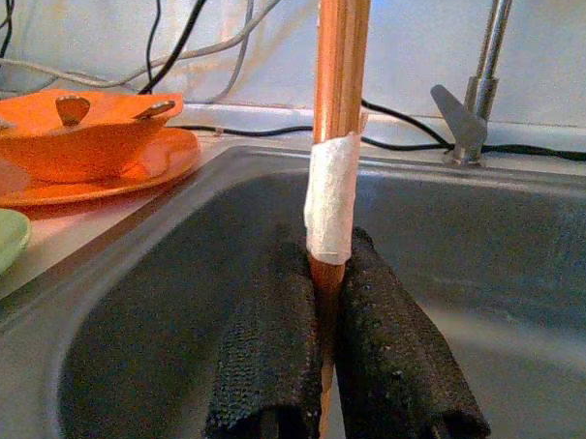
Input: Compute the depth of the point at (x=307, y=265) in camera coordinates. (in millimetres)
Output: 77 millimetres
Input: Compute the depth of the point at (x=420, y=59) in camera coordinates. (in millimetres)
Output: 428 millimetres
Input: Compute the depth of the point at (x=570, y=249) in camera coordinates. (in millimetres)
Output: 370 millimetres
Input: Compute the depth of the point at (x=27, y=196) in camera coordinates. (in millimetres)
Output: 288 millimetres
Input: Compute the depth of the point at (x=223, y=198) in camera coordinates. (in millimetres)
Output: 344 millimetres
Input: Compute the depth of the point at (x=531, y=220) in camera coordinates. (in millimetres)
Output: 372 millimetres
